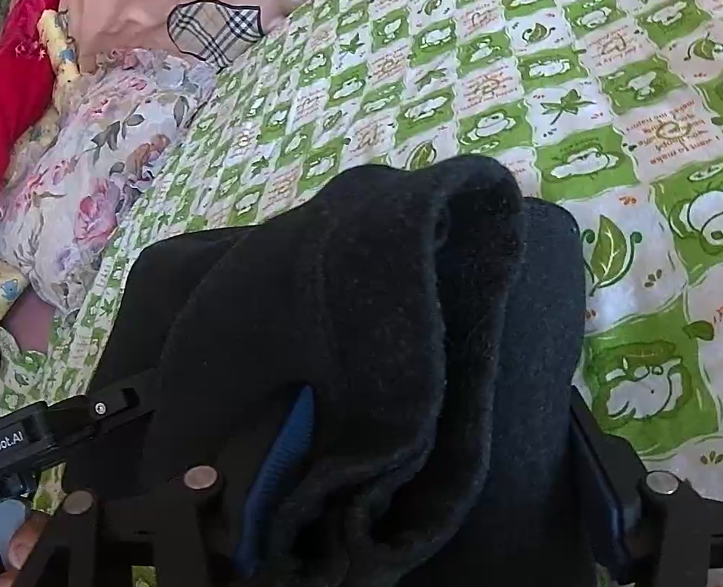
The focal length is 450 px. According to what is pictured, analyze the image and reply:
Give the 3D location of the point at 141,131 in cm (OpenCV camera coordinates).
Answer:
(-32.3, -22.3, 55.7)

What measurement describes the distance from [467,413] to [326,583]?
50 mm

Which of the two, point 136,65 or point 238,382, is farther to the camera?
point 136,65

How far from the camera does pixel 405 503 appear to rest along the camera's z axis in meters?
0.09

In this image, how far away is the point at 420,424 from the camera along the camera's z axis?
8.9 centimetres

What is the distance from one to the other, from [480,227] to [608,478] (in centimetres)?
6.4

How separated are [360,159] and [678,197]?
0.19 metres

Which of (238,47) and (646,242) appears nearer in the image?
(646,242)

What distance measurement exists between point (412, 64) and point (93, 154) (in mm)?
485

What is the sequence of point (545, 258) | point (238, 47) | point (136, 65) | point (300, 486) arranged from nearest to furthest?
point (300, 486)
point (545, 258)
point (238, 47)
point (136, 65)

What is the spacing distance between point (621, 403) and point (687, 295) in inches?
1.52

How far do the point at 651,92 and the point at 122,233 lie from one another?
570mm

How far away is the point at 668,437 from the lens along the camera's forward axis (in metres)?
0.10

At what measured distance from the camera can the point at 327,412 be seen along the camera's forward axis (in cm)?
10.2

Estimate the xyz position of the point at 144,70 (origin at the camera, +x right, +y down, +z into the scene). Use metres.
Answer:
(-0.373, -0.357, 0.615)

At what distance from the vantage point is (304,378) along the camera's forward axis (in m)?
0.11

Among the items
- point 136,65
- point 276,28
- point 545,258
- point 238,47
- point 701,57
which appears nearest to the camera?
point 545,258

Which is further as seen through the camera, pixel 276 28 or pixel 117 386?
pixel 276 28

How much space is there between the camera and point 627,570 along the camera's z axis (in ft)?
0.19

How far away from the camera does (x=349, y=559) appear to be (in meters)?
0.09

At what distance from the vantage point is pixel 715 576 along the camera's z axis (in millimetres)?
66

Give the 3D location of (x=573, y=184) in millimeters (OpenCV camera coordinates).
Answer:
(81, -43, 156)

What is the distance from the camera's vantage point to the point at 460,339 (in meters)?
0.10
